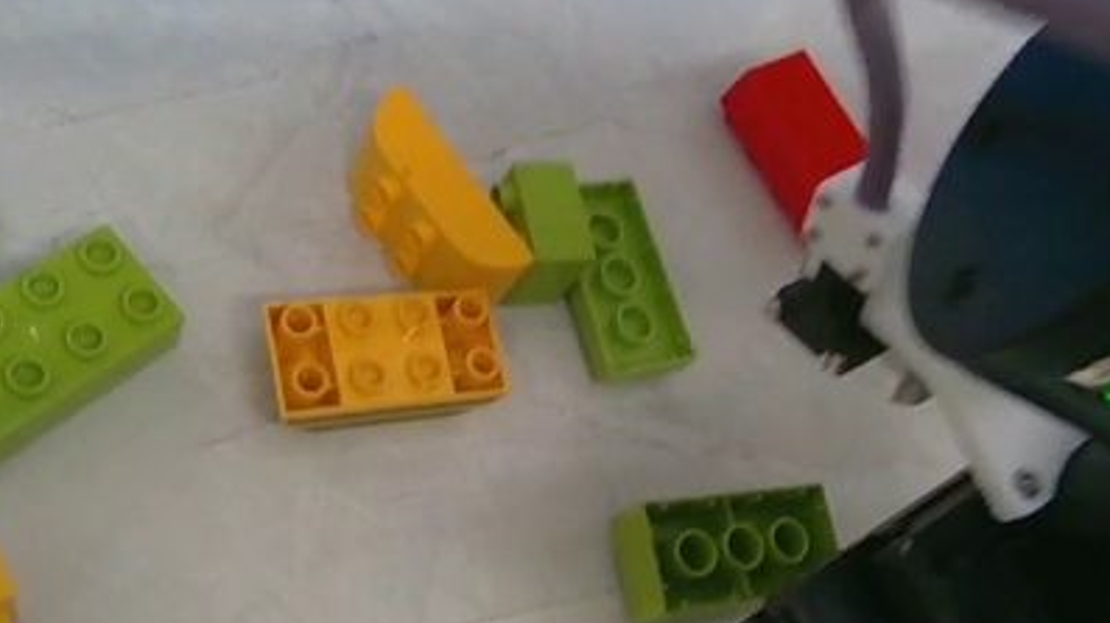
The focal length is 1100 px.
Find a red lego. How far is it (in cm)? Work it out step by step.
Position in the image: (789, 121)
Edge pixels: (755, 163), (841, 106)
Size in pixels = √((841 - 755)² + (163 - 106)²) = 103 px
True size ≈ 3.5 cm
Depth = focal length · true size / size in pixels = 1100 · 3.5 / 103 = 37.4 cm
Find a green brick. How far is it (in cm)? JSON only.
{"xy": [48, 339], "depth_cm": 25.9}
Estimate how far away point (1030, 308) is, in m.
0.129
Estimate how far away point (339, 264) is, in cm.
31.7
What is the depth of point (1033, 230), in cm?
13.5
